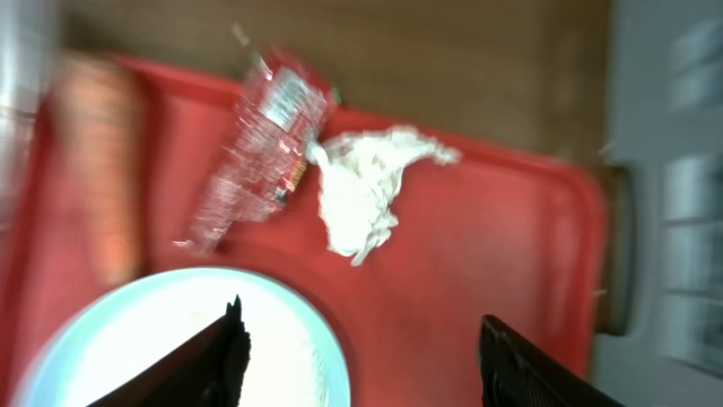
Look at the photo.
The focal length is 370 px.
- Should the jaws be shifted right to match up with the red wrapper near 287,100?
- no
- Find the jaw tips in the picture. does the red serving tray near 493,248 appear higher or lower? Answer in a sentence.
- In the picture, the red serving tray near 493,248 appears higher than the jaw tips.
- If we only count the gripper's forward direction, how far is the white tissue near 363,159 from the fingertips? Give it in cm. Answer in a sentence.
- In the gripper's forward direction, the gap from the tips to the white tissue near 363,159 measures 15.4 cm.
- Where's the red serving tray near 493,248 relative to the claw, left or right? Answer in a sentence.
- To line up with the red serving tray near 493,248, the gripper must shift right.
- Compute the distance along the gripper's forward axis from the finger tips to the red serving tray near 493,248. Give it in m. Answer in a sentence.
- The forward distance from the fingertips along the gripper's pointing direction to the red serving tray near 493,248 is 0.181 m.
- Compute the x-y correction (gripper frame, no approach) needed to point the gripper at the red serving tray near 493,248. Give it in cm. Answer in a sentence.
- Aligning the claw with the red serving tray near 493,248 in the gripper's frame takes 10.7 cm to the right and 9.0 cm down.
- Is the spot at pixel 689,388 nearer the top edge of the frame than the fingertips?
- No.
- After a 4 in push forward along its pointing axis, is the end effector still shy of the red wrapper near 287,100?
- yes
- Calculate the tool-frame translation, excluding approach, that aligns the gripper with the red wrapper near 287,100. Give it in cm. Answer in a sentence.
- The sideways and vertical offset from the gripper's axis to the red wrapper near 287,100 is 4.6 cm to the left and 3.0 cm up.
